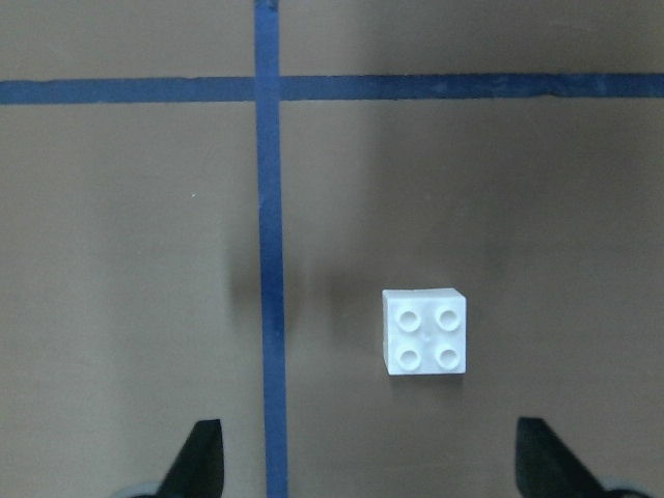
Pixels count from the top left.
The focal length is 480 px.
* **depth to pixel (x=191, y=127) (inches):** 7.9
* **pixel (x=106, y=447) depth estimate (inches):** 8.5
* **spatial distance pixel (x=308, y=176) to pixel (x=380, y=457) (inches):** 5.1
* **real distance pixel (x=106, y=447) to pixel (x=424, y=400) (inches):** 5.7
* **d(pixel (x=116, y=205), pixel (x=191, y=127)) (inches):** 1.8
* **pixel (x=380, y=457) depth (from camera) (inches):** 8.6
